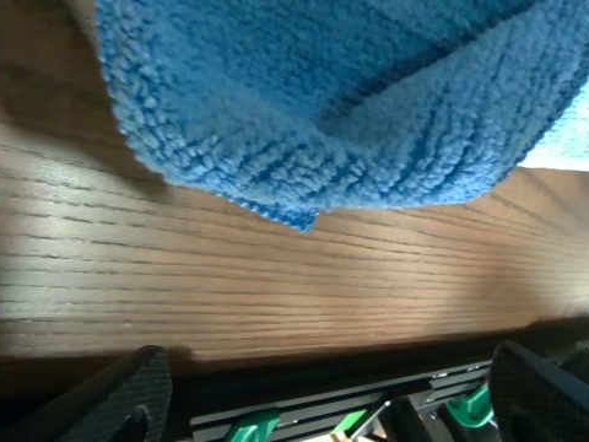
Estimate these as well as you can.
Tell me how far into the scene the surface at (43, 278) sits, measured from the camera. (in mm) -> 116 mm
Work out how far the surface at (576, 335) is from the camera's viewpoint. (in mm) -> 388 mm
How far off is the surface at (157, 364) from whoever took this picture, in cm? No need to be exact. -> 10 cm
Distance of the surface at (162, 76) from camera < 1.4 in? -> No
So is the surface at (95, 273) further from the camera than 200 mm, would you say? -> No
